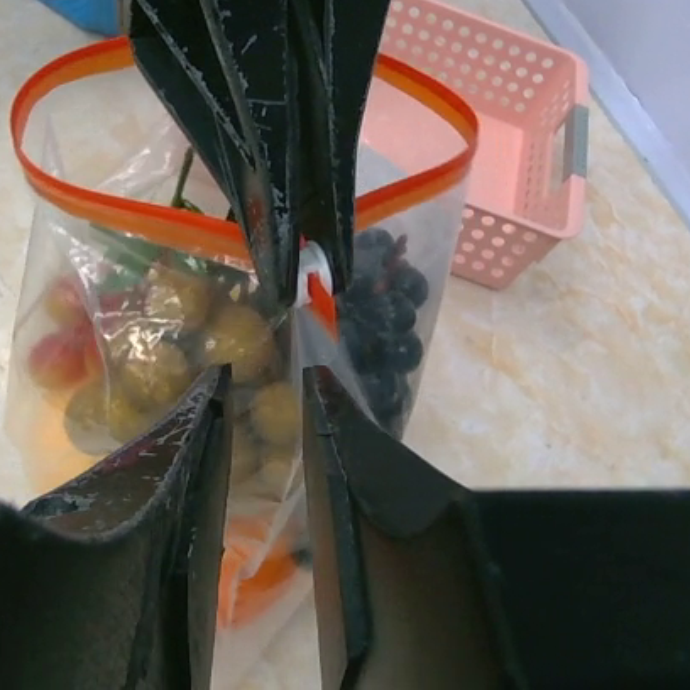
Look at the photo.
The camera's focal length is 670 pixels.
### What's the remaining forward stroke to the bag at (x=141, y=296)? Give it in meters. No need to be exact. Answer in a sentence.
The gripper's remaining advance to be level with the bag at (x=141, y=296) is 0.05 m.

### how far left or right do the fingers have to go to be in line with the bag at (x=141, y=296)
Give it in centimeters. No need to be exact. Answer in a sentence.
With respect to the gripper tips, the lateral displacement of the bag at (x=141, y=296) is 4 cm left.

